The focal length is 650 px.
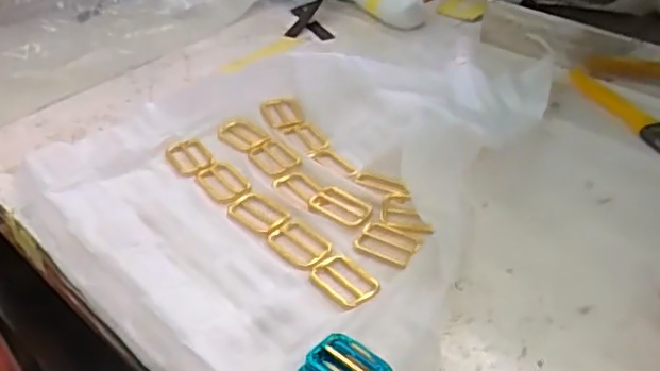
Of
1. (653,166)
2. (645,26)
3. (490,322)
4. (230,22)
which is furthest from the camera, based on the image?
(230,22)

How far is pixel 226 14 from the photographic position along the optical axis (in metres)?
0.738

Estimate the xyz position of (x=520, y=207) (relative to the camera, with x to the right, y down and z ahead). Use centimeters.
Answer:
(14.0, 1.6, 47.3)

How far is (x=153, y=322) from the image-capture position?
39.7cm

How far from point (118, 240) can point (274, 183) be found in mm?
124

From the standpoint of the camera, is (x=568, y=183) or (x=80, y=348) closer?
(x=568, y=183)

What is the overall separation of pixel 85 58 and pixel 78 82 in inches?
1.02

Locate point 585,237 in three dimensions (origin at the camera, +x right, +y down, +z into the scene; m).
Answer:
(0.180, 0.037, 0.454)

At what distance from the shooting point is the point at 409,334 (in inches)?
15.15

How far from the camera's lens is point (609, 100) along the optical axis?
22.94 inches

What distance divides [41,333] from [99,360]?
0.108m

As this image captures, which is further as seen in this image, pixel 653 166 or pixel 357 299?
pixel 653 166

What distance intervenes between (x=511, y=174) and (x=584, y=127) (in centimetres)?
10.7

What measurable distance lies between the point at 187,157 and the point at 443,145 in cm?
21.5

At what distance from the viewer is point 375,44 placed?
0.714 metres

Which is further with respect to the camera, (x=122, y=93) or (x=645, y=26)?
(x=122, y=93)

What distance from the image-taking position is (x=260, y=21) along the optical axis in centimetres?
73.9

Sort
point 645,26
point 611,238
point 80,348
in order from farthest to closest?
1. point 80,348
2. point 645,26
3. point 611,238

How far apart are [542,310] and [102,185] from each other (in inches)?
13.38

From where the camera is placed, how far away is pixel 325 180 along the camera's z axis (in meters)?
0.511

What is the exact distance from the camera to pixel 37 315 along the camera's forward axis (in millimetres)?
1119

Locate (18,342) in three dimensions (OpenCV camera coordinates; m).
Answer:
(-0.537, 0.271, 1.120)

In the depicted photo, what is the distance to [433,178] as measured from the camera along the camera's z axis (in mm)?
472
